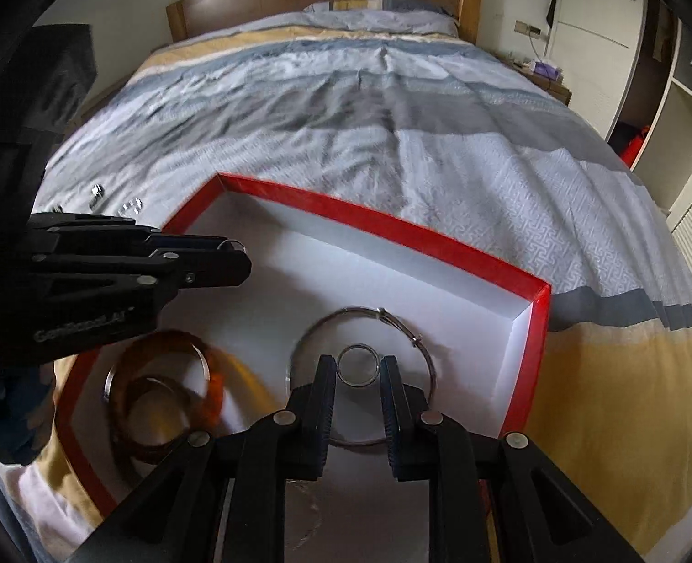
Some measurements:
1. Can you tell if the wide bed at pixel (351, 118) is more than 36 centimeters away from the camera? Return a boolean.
False
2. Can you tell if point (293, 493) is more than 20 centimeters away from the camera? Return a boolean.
False
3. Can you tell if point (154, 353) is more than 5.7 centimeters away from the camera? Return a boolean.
True
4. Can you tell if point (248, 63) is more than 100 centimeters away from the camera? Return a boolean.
False
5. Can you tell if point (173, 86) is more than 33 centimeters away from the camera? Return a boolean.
True
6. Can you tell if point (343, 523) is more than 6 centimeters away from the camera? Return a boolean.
True
